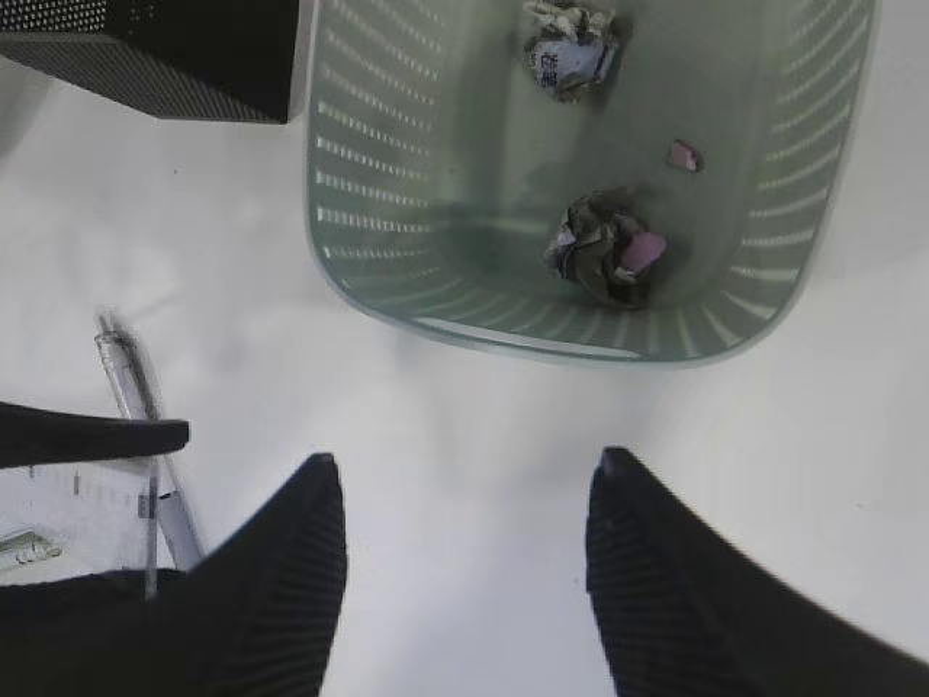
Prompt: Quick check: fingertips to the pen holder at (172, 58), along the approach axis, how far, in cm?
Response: 16.9 cm

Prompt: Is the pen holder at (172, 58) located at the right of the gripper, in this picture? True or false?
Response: False

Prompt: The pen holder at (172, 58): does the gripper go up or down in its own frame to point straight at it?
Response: Up

